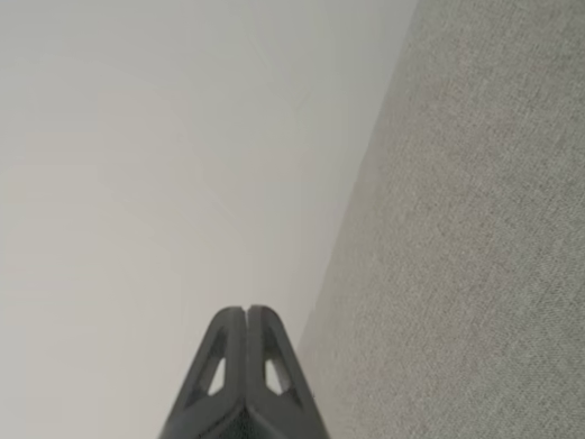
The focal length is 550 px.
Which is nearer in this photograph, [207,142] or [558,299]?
[558,299]

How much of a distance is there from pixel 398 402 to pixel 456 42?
17.7 cm

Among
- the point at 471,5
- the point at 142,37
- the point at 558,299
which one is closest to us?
the point at 558,299

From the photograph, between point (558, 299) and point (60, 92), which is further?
point (60, 92)

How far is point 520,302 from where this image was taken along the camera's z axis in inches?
7.89

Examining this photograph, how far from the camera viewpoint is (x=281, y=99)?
2.040 feet

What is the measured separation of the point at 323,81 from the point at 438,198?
382mm

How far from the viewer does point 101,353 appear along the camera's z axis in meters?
0.645

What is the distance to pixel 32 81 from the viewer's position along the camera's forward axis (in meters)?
0.576

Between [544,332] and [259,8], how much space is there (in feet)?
1.587

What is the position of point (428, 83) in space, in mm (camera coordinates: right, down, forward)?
(70, -71, 302)

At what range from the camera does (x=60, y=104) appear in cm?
58.9

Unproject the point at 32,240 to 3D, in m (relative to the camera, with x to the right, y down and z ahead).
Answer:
(-0.297, 0.023, 0.601)

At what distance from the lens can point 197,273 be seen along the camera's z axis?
68.6 cm

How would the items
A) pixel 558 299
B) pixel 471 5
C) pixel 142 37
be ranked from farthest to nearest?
pixel 142 37 > pixel 471 5 > pixel 558 299

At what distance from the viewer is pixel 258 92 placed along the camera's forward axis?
616mm

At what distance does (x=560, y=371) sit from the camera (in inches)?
7.02

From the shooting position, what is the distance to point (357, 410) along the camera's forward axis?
0.310 m

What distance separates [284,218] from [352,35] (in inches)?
8.53

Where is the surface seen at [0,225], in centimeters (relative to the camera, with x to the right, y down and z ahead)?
(-32.0, 0.4, 57.7)

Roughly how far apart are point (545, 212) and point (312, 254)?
19.96 inches

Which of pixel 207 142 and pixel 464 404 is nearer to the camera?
pixel 464 404

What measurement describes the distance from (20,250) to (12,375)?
0.162m
